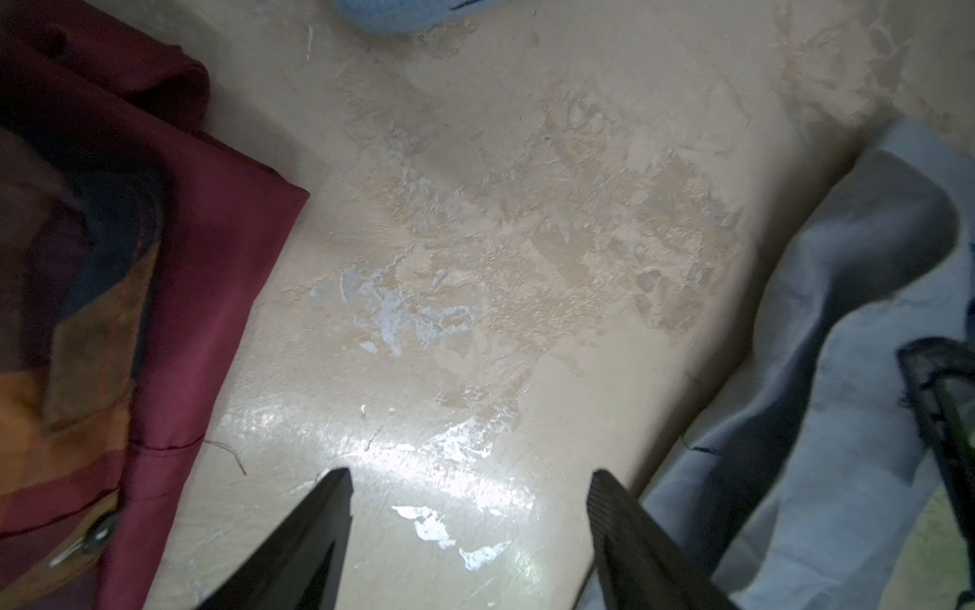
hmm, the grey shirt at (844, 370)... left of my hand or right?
Easy: right.

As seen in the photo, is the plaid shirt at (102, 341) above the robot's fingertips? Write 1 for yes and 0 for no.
1.

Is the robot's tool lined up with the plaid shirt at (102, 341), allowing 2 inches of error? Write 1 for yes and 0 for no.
0

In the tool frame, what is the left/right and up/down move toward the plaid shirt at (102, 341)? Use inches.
Shift 4.3 inches to the left and 1.2 inches up.

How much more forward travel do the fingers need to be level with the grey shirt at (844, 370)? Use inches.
About 2.7 inches along the axis.

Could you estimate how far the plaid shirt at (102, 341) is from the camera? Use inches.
4.0 inches from the camera.

